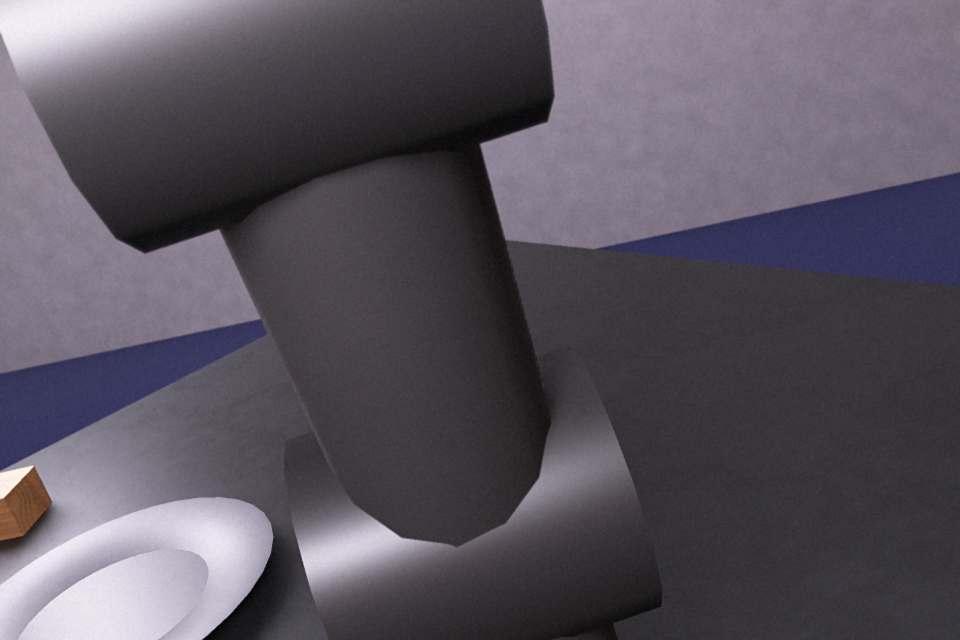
Input: Determine whether pixel (597,617) or pixel (467,317) is closer to the camera.
Output: pixel (467,317)
Input: Tell me the distance from the viewpoint to pixel (743,406). In mm, please.
Output: 719 mm
Input: What distance is pixel (761,472) from the camera at in mm?
Output: 640 mm
Input: Looking at this photo, would you say pixel (213,239) is nearer to the camera than pixel (405,225)?
Output: no
Input: What's the z-distance of pixel (242,592) from the camera in mm?
Output: 659 mm
Input: Measure pixel (761,472) to pixel (405,225), straight line. In mm, please.
Output: 441 mm
Input: What's the 3D distance pixel (597,617) to pixel (743,406) in mm?
Output: 399 mm
